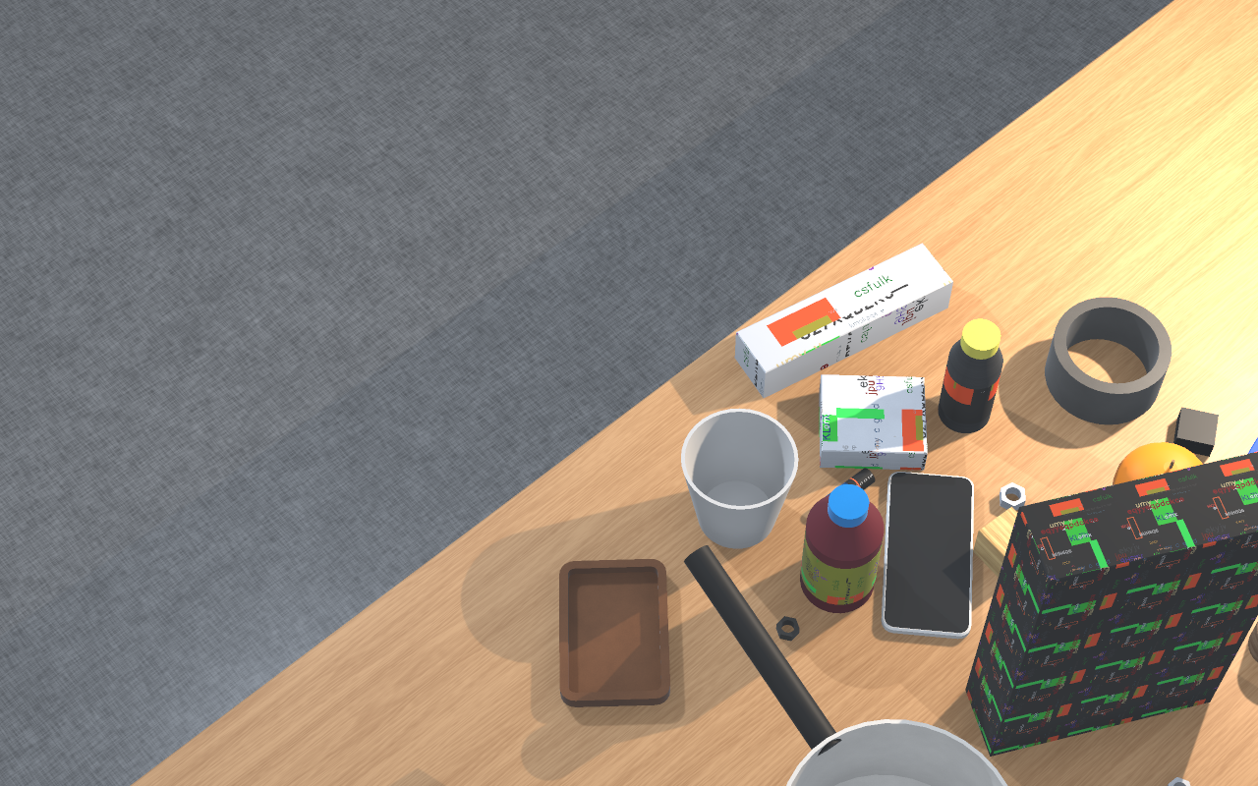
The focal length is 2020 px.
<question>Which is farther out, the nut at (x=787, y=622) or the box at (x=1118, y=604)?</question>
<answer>the nut</answer>
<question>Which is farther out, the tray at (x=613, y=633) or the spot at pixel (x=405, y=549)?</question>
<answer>the spot at pixel (x=405, y=549)</answer>
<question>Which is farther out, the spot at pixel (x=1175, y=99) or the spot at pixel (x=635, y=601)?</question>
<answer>the spot at pixel (x=1175, y=99)</answer>
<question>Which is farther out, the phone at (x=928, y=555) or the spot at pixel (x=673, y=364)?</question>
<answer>the spot at pixel (x=673, y=364)</answer>
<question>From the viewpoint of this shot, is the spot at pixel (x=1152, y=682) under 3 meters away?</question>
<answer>yes</answer>
